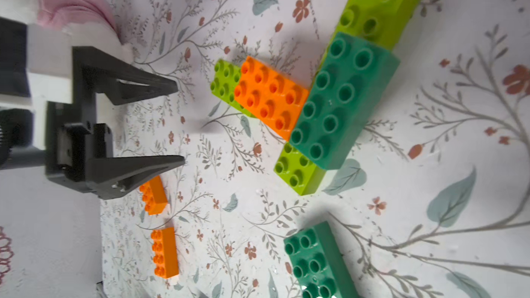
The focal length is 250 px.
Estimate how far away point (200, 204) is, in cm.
31.3
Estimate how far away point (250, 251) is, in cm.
25.2
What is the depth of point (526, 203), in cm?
11.6
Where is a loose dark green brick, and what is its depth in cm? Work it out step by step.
Location: (324, 275)
Endpoints: (301, 288), (348, 270)
Size in pixels = sqrt((348 - 301)^2 + (288 - 270)^2) = 50 px
Physical size ≈ 3.5 cm
Distance from the camera = focal length * physical size / size in pixels = 250 * 3.5 / 50 = 17.5 cm
